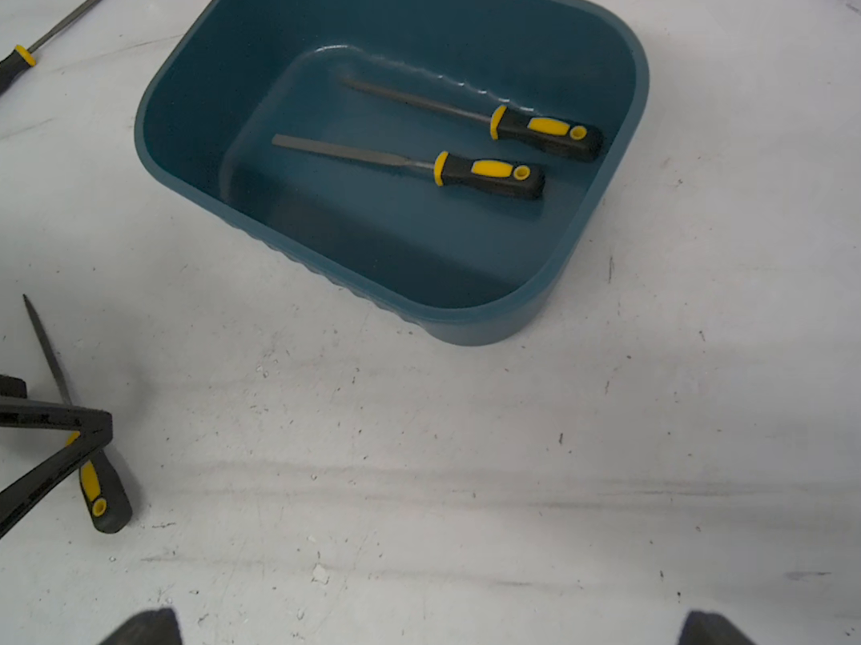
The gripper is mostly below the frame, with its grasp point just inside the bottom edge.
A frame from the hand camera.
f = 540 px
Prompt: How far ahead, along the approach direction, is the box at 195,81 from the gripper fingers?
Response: 0.275 meters.

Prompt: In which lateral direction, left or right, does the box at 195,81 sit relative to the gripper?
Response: Left.

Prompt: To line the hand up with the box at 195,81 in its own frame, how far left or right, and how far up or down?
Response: Left 0.139 meters, up 0.072 meters.

